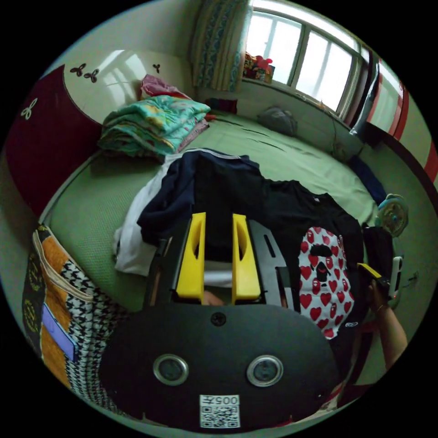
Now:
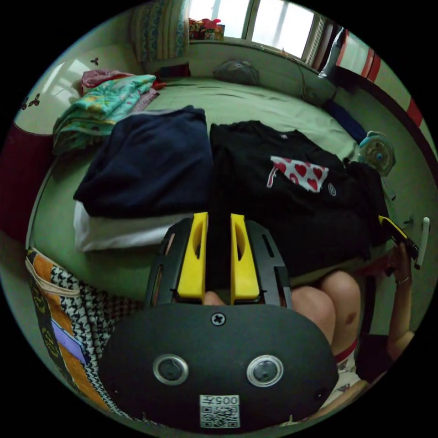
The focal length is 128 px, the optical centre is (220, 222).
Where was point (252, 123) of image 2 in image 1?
[293, 184]
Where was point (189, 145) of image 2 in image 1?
[248, 200]
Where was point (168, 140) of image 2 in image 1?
[230, 190]
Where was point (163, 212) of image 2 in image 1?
[218, 257]
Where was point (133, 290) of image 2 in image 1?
hidden
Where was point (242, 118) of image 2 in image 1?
[283, 174]
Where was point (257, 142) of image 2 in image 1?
[295, 204]
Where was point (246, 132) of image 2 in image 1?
[288, 191]
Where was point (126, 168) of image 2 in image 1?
[193, 208]
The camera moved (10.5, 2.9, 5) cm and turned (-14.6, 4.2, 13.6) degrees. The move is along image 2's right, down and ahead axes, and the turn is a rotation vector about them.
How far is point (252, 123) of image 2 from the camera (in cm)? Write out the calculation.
Same point in image 1: (293, 184)
Lens distortion: too large to triangulate
Estimated depth: about 43.5 cm
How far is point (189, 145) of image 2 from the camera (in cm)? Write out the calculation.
Same point in image 1: (248, 200)
Lens distortion: too large to triangulate
Estimated depth: about 28.6 cm
